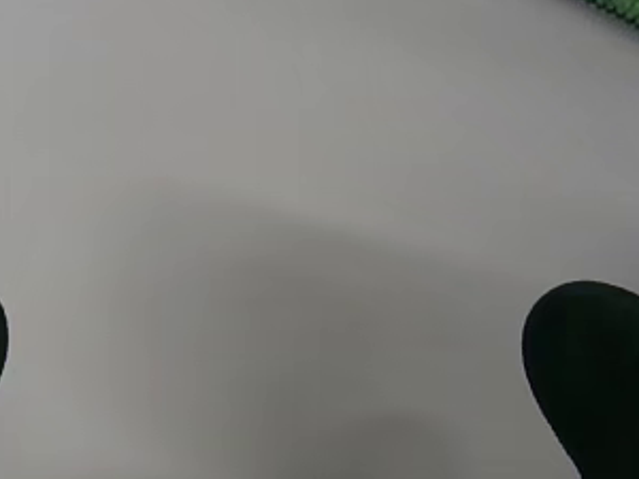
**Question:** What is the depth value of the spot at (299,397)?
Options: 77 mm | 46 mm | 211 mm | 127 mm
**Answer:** 127 mm

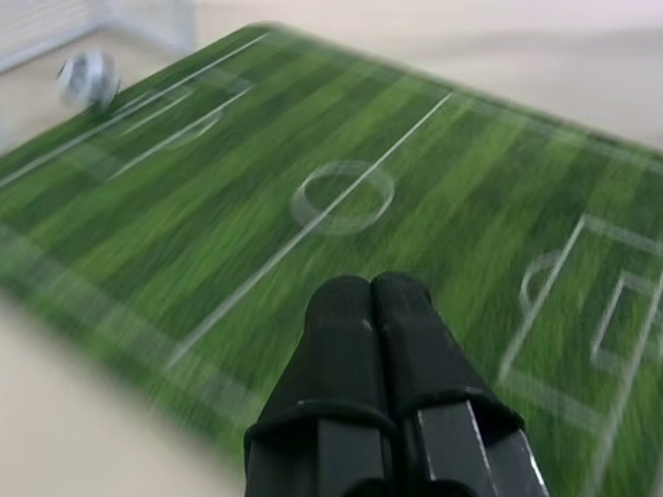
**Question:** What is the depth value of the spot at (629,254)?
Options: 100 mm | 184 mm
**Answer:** 184 mm

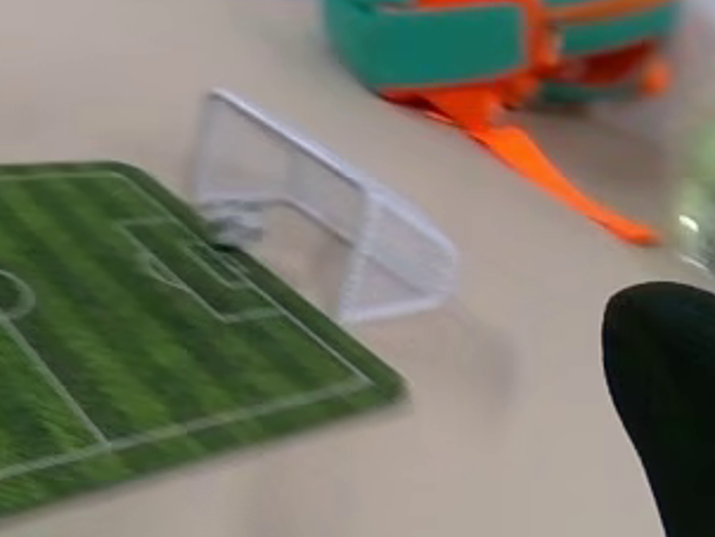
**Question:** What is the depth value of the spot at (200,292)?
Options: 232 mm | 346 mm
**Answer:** 346 mm

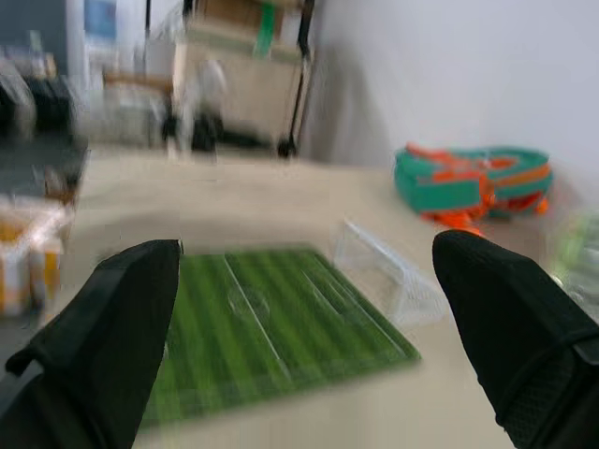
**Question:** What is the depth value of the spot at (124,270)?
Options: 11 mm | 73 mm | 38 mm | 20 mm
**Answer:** 73 mm

